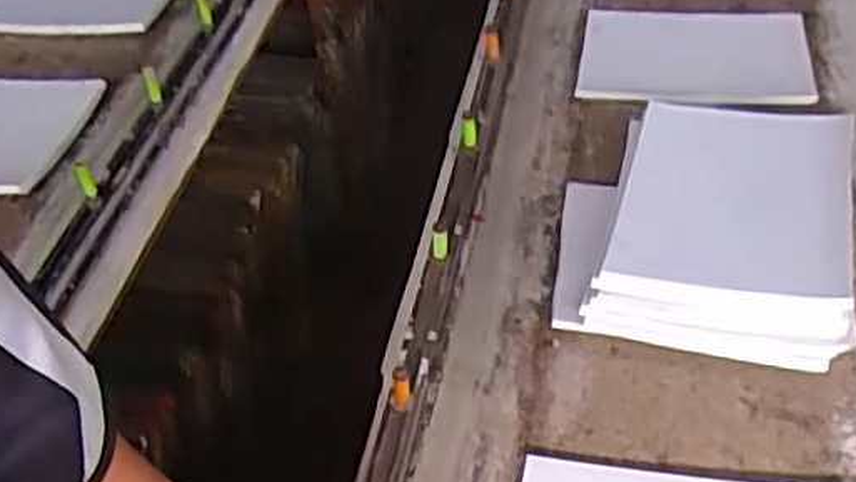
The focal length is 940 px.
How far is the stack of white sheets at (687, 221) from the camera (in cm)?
92.5
